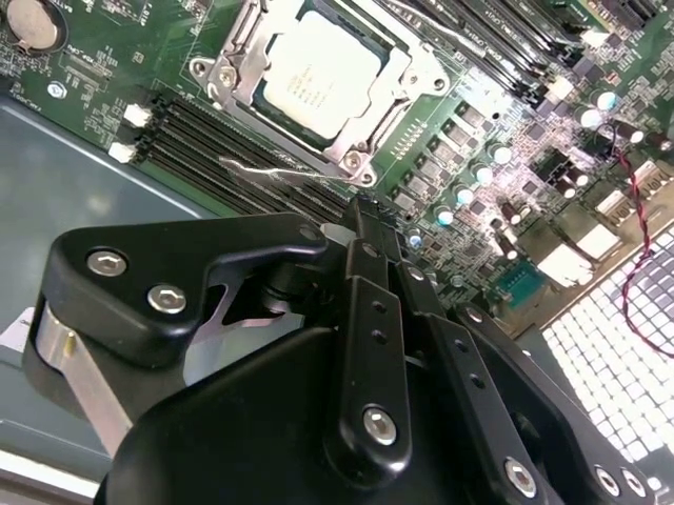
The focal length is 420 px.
### What's the depth to the point at (250, 314)?
about 10.6 cm

### how about the point at (517, 302), is it farther than 50 cm from the camera
True or false?
false

### Find the depth of the point at (383, 161).
about 21.0 cm

### Is the point at (256, 153) more distant from the camera than 8.3 cm? True or false?
true

